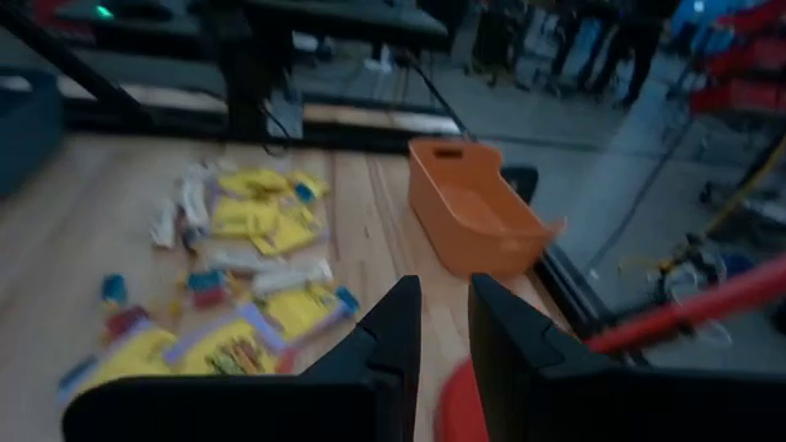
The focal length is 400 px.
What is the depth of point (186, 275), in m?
0.382
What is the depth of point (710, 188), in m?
2.876
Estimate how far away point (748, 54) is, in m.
3.108
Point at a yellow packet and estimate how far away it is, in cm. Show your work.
Pixel: (243, 219)
Edges: (211, 216), (276, 216)
Span in the image = 276 − 211 = 65 px
Real span ≈ 7.2 cm
Distance = focal length × real span ÷ span in the image = 400 × 7.2 ÷ 65 = 44.3 cm
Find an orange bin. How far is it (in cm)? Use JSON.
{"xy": [489, 237], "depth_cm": 41.0}
